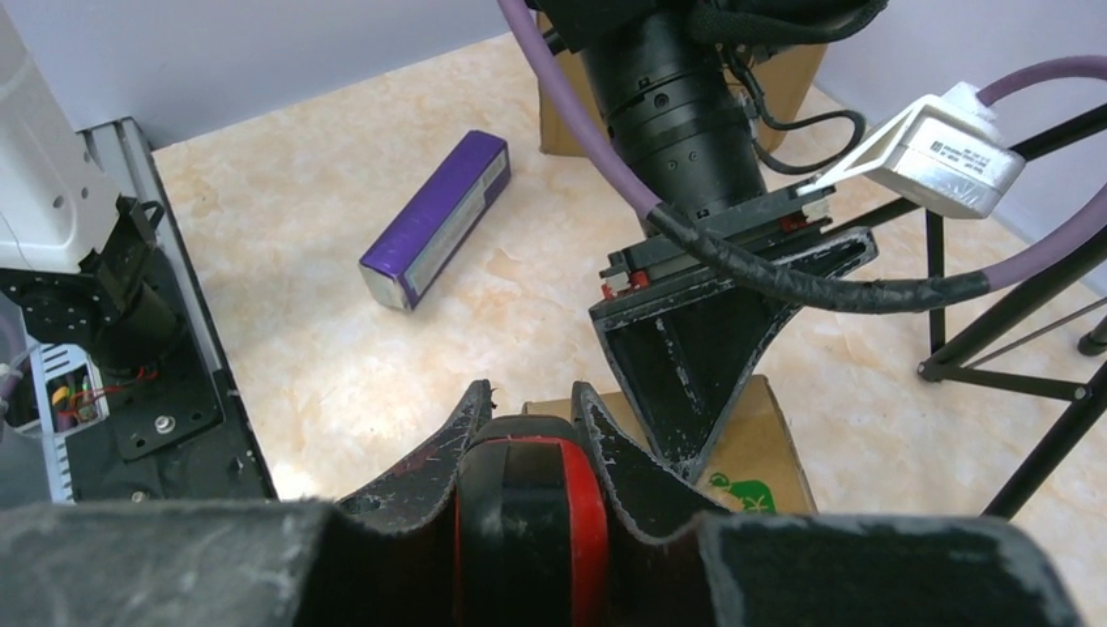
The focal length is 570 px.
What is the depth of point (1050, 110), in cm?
52.1
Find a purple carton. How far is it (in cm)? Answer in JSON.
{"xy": [405, 260], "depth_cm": 45.9}
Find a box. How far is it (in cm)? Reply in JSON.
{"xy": [755, 480], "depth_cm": 24.0}
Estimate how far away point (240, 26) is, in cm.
60.9
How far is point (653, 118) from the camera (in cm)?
22.5
